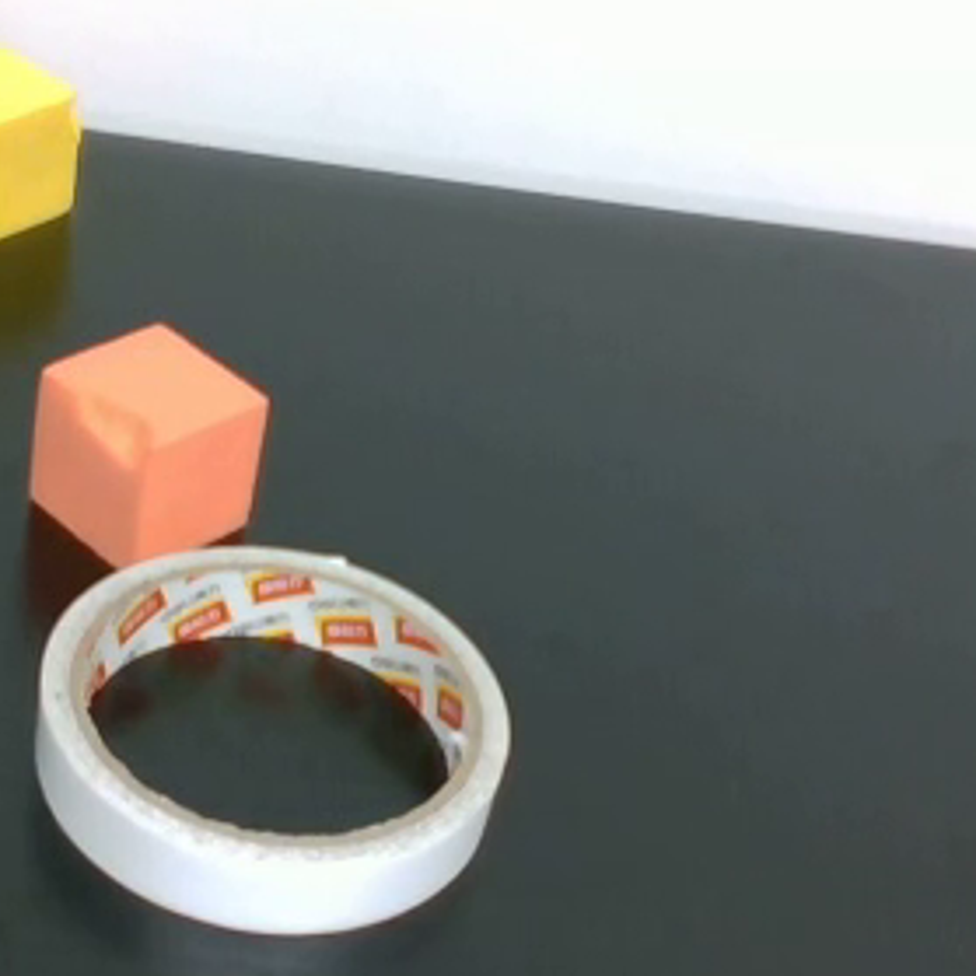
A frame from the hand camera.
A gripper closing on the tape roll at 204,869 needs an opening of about 9 cm.
